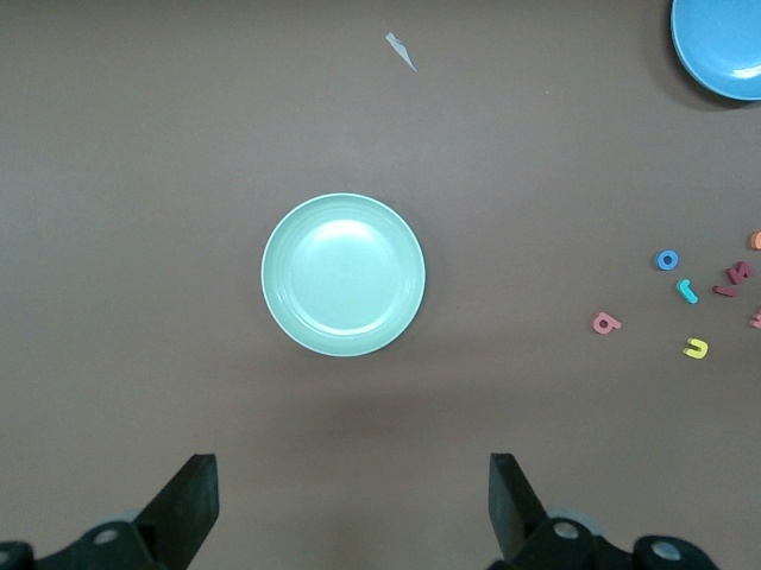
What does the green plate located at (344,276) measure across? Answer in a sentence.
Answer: For the green plate located at (344,276), the width is 0.198 metres.
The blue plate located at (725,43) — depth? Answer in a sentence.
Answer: Seen from the camera, the blue plate located at (725,43) lies at a depth of 0.544 metres.
